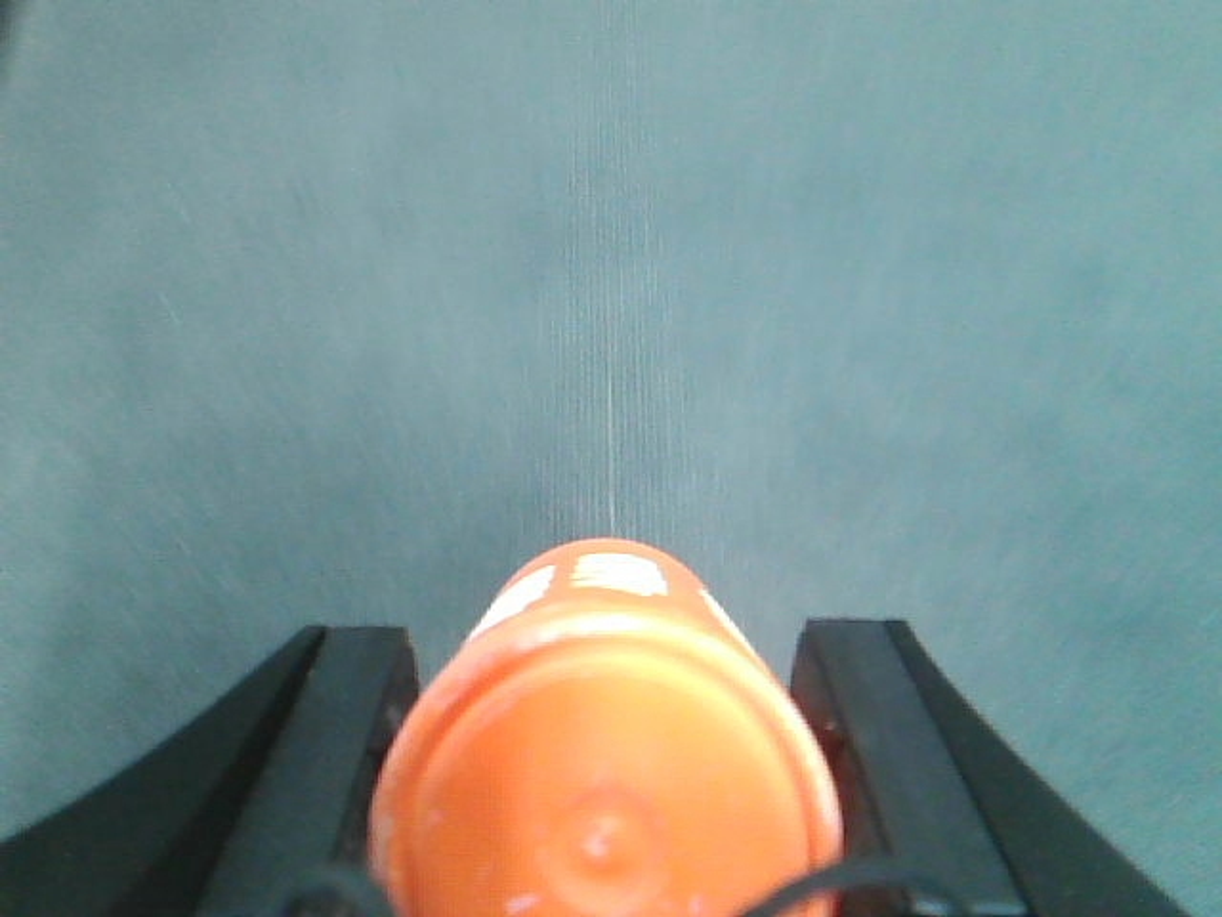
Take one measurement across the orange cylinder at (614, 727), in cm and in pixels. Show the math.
Physical span ≈ 3.8 cm
Edge pixels: (403, 727), (804, 727)
Span in the image = 804 - 403 = 401 px
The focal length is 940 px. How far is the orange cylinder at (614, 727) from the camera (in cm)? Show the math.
Depth = focal length × physical span / span in the image = 940 × 3.8 / 401 = 8.9 cm
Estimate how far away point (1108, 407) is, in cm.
32.6
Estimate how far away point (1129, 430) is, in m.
0.322
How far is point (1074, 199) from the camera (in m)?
0.367
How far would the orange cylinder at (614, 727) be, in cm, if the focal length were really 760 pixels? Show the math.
Depth = focal length × physical span / span in the image = 760 × 3.8 / 401 = 7.2 cm
